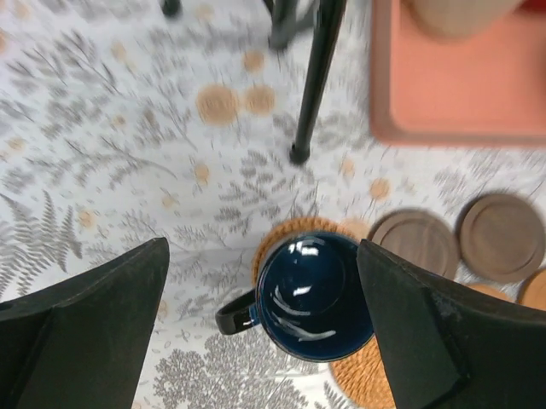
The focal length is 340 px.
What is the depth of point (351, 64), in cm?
32.5
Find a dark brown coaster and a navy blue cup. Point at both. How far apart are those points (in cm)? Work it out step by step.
Dark brown coaster: at (501, 230), depth ≈ 32.0 cm
Navy blue cup: at (308, 302), depth ≈ 30.5 cm
Gap across the image ≈ 20.0 cm
Depth gap = 32.0 − 30.5 = 1.5 cm
Straight-line distance = √(gap across the image² + depth gap²) = √(20.0² + 1.5²) = 20.1 cm
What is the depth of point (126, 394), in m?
0.108
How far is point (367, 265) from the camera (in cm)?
13.8
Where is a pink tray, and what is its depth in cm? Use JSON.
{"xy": [474, 91], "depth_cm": 31.3}
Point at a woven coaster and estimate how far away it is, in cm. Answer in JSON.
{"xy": [359, 375], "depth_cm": 31.4}
